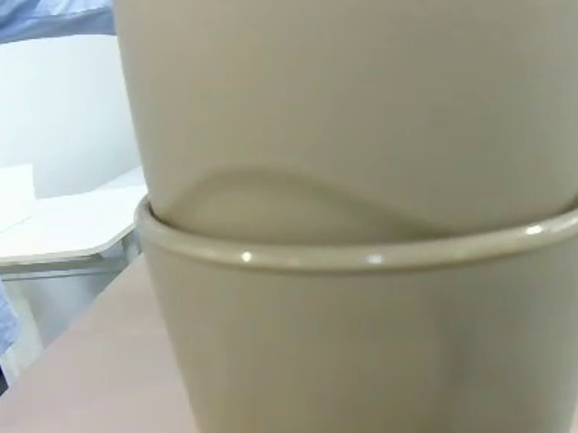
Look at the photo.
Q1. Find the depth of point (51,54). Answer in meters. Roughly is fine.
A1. 2.21

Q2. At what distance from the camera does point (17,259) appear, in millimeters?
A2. 1125

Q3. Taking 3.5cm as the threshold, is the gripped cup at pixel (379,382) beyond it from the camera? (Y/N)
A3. Y

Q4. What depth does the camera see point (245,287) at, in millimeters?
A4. 63

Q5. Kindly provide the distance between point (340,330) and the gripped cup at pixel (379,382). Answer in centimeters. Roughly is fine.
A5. 1

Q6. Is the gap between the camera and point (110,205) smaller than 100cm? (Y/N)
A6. N

